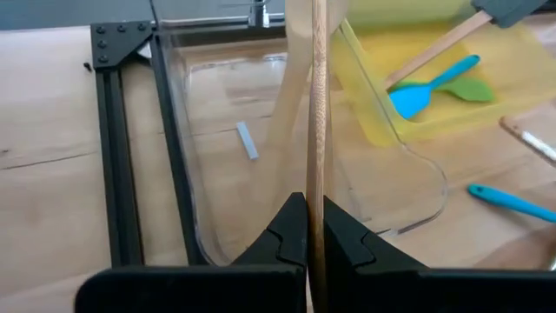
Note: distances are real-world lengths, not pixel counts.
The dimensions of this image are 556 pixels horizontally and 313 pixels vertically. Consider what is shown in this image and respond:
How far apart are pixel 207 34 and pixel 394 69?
0.257 meters

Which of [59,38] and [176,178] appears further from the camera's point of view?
[59,38]

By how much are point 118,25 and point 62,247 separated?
0.238 meters

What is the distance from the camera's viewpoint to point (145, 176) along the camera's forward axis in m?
0.270

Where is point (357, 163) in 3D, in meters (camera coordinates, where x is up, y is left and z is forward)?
(-0.006, -0.088, 0.318)

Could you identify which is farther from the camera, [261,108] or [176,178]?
[261,108]

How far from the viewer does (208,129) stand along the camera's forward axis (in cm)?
30.5

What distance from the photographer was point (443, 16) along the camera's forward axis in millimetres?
423

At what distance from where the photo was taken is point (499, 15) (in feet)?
1.198

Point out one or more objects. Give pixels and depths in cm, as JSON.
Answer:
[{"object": "small grey strip", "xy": [248, 140], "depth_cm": 30.7}]

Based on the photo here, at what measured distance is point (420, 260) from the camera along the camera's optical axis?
28.5 centimetres

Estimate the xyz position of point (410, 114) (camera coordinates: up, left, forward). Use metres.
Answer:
(0.054, -0.159, 0.341)

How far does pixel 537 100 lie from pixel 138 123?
18.39 inches

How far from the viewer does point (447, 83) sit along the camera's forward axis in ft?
1.275

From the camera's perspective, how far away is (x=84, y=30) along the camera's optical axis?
323mm

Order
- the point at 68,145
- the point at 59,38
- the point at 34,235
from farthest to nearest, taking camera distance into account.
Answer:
the point at 59,38
the point at 68,145
the point at 34,235

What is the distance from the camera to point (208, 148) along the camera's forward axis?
29.6 cm

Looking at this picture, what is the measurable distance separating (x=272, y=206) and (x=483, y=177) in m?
0.265
